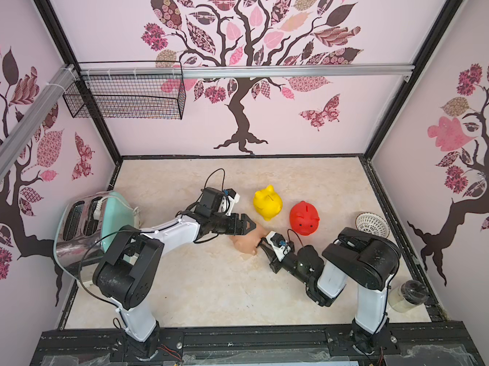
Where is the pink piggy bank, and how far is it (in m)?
(248, 242), 0.863 m
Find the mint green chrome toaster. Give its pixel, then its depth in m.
(87, 224), 0.798 m
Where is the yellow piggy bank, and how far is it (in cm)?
(268, 203), 97.6 cm
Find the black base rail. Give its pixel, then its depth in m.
(431, 355), 0.737 m
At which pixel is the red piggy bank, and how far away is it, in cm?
(304, 218), 91.7 cm
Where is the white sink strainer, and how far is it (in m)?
(373, 224), 0.979 m
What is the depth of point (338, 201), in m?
1.08
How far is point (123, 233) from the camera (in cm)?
50.8
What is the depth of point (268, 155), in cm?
127.2
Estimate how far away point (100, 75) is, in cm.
93.1
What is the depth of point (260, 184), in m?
1.14
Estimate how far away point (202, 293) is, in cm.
85.4
